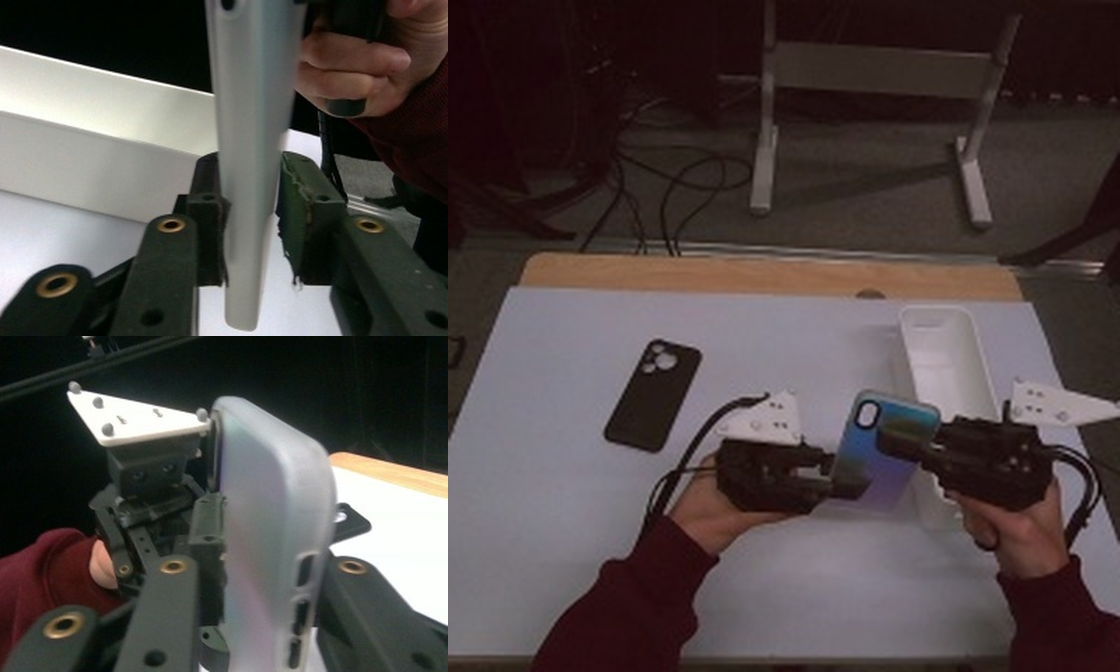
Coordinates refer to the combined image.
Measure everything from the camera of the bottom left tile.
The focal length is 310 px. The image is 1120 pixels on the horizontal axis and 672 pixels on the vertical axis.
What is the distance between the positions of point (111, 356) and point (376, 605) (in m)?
1.098

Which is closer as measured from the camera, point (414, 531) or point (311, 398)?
point (414, 531)

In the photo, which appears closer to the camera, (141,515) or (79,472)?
(141,515)

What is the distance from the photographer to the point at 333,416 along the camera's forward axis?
154.6 centimetres

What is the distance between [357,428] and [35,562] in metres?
1.598

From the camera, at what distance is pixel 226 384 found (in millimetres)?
1233

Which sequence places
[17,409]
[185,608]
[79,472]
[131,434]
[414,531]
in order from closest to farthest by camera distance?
1. [185,608]
2. [131,434]
3. [414,531]
4. [17,409]
5. [79,472]

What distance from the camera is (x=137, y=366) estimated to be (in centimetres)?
105.0

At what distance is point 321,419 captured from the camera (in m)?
1.519

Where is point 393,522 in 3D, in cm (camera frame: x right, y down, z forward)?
(23.5, 2.6, 42.5)

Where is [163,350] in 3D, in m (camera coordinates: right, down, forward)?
(-0.217, -0.545, 1.070)

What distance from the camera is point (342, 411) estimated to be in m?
1.557

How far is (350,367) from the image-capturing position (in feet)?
4.653

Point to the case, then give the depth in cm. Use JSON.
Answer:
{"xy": [269, 546], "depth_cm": 7.8}

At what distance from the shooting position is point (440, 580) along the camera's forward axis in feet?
1.063

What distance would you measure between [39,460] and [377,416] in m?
1.500

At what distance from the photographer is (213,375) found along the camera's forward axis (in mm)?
1195

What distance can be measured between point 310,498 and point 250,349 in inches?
52.04
